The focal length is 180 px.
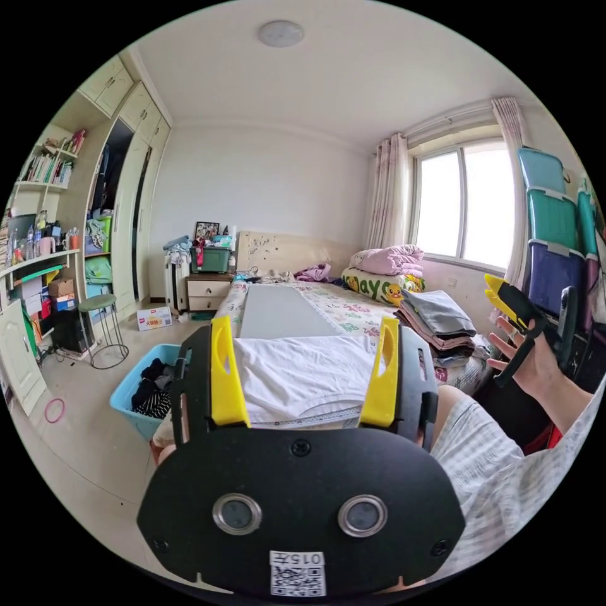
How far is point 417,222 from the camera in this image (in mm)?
2075

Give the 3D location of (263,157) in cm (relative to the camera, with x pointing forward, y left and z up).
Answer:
(211.0, 64.3, 234.5)

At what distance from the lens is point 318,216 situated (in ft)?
8.692

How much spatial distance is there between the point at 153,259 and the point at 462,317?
11.475 feet

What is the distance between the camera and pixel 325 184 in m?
2.509

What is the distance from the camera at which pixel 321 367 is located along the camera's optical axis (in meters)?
0.567

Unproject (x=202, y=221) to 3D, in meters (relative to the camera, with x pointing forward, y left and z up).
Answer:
(2.158, 1.492, 1.268)

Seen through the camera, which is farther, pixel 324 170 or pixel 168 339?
pixel 324 170

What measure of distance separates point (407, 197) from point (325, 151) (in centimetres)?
160.8

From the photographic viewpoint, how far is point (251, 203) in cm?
230.0

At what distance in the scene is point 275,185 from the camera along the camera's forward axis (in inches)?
90.94

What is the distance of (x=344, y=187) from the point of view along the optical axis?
2.613 metres

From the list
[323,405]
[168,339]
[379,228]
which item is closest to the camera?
[323,405]

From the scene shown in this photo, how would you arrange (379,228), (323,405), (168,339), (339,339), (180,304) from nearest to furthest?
(323,405) < (339,339) < (168,339) < (180,304) < (379,228)

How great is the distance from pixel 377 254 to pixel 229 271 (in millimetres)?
1888

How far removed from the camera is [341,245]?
2886 millimetres

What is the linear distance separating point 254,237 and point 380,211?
1.956m

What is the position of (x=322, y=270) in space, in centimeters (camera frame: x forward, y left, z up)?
(252.7, -25.2, 55.4)

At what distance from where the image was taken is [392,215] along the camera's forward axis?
212.9cm

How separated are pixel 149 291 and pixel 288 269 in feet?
7.513

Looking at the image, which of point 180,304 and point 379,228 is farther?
point 379,228

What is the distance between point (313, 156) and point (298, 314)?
283.9cm

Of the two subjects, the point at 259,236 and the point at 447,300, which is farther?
the point at 259,236
